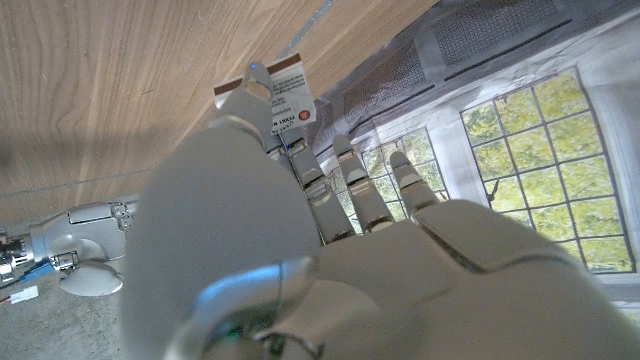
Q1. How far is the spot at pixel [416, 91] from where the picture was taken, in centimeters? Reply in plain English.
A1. The spot at pixel [416, 91] is at a depth of 48.6 centimeters.

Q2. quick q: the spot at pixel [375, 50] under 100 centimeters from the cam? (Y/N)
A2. Y

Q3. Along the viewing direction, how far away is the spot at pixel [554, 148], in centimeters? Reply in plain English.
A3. The distance between the lens and the spot at pixel [554, 148] is 38.7 centimeters.

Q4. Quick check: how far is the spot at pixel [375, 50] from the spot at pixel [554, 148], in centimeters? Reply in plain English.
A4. Taking depth into account, the spot at pixel [375, 50] and the spot at pixel [554, 148] are 40.1 centimeters apart.

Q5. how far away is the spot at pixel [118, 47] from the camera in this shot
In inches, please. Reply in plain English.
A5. Seen from the camera, the spot at pixel [118, 47] lies at a depth of 10.4 inches.

